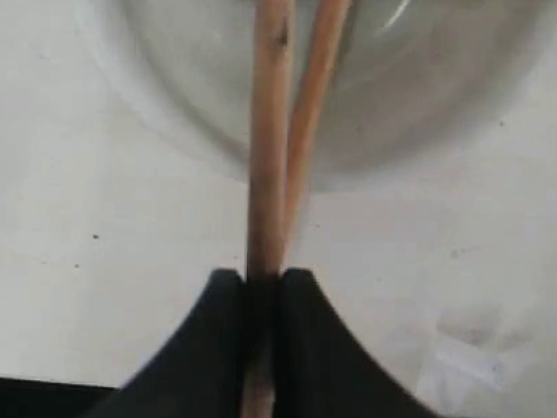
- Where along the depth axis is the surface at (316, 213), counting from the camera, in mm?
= 236
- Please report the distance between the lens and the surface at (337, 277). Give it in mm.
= 245
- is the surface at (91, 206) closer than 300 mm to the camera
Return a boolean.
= True
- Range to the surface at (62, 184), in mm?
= 222
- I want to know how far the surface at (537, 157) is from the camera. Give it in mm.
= 239
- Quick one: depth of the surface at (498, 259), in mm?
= 250
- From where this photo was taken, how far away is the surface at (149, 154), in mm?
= 222
